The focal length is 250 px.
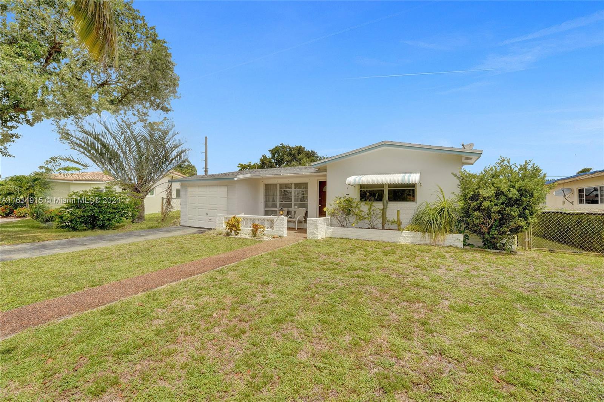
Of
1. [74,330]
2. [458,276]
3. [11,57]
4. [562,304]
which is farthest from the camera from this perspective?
[11,57]

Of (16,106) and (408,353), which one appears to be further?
(16,106)

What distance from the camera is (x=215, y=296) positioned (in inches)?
221

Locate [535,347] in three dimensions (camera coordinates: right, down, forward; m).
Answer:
(3.63, 2.28, 3.92)

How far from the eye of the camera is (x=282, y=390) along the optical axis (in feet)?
10.1

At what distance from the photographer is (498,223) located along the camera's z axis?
32.7 feet

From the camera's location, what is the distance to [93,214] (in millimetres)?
17031

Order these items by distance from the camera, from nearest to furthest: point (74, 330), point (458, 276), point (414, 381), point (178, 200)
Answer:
point (414, 381) < point (74, 330) < point (458, 276) < point (178, 200)

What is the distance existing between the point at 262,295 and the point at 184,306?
63.9 inches

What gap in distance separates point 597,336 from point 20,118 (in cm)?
2611

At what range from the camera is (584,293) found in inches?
234

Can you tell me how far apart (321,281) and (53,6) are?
74.2ft

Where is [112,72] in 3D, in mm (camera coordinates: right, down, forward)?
(-14599, -9941, 19422)

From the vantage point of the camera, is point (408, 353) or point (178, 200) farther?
point (178, 200)

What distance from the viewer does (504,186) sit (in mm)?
9633

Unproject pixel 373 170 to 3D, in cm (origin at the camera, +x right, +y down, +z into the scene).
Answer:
(383, -163, 1354)

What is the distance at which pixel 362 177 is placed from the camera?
1284cm

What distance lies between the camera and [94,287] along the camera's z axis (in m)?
6.16

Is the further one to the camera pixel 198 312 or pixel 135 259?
pixel 135 259

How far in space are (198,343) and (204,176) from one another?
51.6ft

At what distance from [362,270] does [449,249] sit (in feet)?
16.6

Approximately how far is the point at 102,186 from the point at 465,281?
33.5m

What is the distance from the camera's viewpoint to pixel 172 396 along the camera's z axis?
9.82ft
